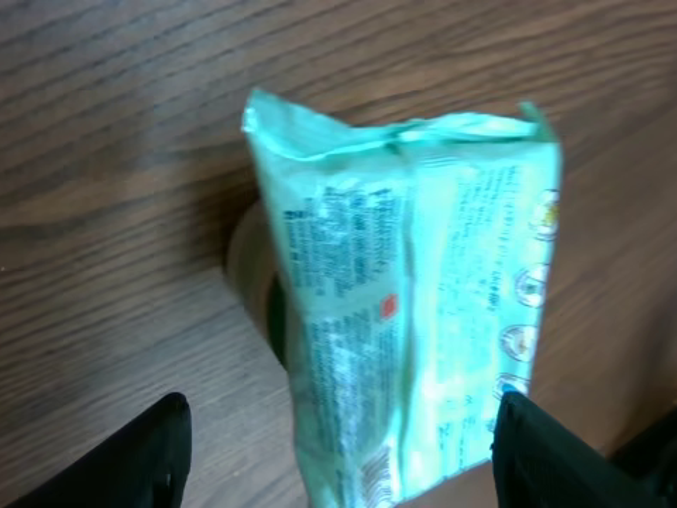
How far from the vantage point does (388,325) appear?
0.340ft

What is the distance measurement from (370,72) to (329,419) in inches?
6.06

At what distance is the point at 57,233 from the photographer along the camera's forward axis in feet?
0.55

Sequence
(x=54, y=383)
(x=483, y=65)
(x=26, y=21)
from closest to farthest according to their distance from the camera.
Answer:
(x=26, y=21) < (x=54, y=383) < (x=483, y=65)

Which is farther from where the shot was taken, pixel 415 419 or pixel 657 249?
pixel 657 249

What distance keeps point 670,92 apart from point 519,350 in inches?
10.77

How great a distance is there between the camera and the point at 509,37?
0.752 ft

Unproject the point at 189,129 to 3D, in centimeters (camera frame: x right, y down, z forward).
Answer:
(-5.8, -4.8, 17.7)

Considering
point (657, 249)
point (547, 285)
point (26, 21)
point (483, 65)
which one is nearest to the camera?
point (26, 21)

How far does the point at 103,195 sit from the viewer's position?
17.0 cm

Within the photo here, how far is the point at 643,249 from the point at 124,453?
1.211 feet

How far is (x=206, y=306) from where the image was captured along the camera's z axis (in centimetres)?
20.0

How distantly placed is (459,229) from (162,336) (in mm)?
144

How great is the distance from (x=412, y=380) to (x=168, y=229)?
12.0cm

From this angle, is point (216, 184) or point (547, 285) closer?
point (216, 184)

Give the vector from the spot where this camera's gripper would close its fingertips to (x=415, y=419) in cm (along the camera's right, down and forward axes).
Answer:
(2.1, 0.8, 2.1)

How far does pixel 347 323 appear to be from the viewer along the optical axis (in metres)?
0.10

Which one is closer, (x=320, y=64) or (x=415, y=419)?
(x=415, y=419)

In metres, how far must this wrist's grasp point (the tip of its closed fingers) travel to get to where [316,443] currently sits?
0.02

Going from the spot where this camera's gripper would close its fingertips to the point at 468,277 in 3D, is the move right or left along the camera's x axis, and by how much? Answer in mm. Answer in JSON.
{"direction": "right", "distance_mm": 33}

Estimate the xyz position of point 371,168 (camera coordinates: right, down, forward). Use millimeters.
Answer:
(7, -17, 92)

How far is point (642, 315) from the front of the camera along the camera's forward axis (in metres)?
0.36

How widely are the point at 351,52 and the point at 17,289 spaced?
0.16 metres

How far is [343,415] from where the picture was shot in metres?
0.10

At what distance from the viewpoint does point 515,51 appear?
0.23 metres

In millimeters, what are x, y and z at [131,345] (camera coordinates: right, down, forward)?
(-87, 38, 191)

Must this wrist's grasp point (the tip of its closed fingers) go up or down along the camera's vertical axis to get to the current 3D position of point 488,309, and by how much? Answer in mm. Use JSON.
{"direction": "up", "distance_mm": 20}
